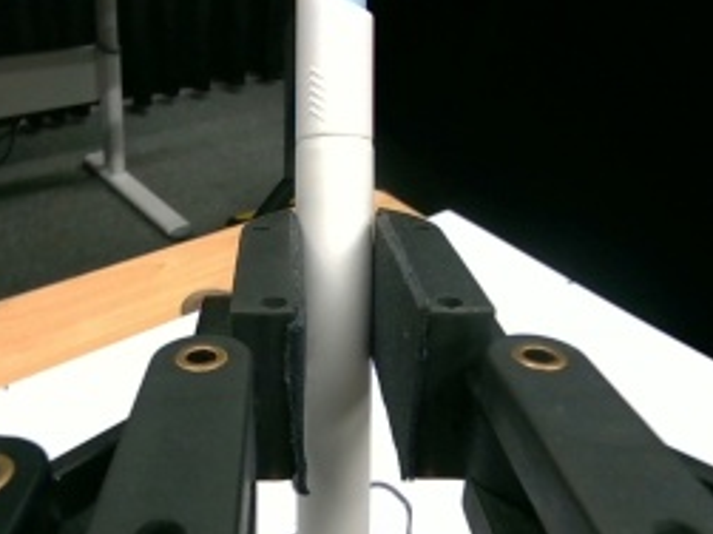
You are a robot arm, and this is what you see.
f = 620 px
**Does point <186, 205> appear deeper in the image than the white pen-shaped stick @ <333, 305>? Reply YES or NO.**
YES

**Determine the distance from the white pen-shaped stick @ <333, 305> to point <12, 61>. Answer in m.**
Roughly 1.679 metres in a straight line.

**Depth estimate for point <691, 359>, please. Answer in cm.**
About 45.8 centimetres.

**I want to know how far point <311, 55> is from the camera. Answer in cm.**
About 9.3 centimetres from the camera.

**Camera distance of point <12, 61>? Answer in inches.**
Roughly 57.3 inches.

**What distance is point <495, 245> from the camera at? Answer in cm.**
Looks like 54.4 centimetres.

